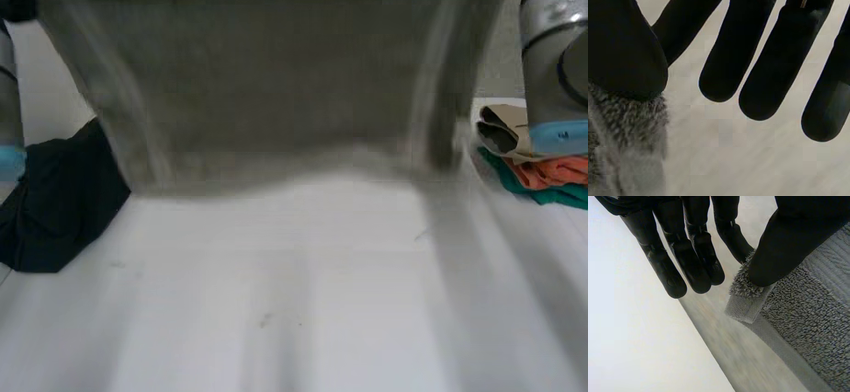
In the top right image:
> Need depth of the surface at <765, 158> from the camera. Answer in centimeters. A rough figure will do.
approximately 55 centimeters
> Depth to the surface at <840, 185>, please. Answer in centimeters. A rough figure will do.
approximately 56 centimeters
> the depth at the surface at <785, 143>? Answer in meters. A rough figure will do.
approximately 0.56 meters
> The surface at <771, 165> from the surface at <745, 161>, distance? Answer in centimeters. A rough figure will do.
approximately 4 centimeters
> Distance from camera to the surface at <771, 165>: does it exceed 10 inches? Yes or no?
yes
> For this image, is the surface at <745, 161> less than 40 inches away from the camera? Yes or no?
yes
